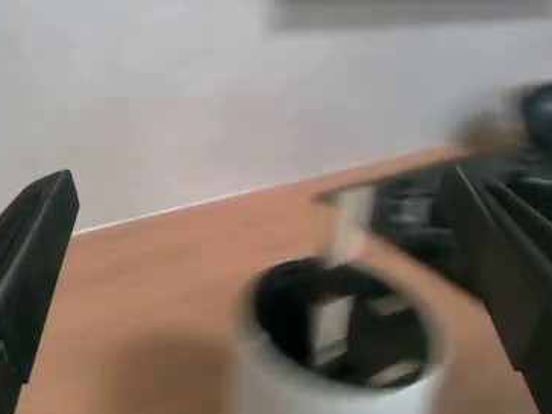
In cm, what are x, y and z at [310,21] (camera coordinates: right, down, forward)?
(5.3, -30.2, 80.5)

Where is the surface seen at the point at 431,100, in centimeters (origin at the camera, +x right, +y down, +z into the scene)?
(33.4, -23.3, 110.8)

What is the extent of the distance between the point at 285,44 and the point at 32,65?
0.395 meters

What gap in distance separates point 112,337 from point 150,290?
0.311 feet

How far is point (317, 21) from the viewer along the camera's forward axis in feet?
2.676

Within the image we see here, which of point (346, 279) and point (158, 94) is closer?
point (346, 279)

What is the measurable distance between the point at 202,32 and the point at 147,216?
0.989ft

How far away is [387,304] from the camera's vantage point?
0.384m

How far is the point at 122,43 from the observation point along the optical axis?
638mm

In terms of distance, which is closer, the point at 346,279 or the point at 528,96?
the point at 346,279

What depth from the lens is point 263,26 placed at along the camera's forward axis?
0.757 meters

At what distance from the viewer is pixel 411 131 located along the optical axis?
1120mm

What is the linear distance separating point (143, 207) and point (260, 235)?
19.5 cm

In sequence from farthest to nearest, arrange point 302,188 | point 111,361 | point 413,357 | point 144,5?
1. point 302,188
2. point 144,5
3. point 111,361
4. point 413,357

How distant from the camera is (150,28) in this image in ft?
2.137

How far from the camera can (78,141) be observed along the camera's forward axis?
0.665 metres

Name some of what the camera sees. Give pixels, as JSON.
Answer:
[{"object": "holder", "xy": [335, 367]}]

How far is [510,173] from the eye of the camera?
0.961 metres
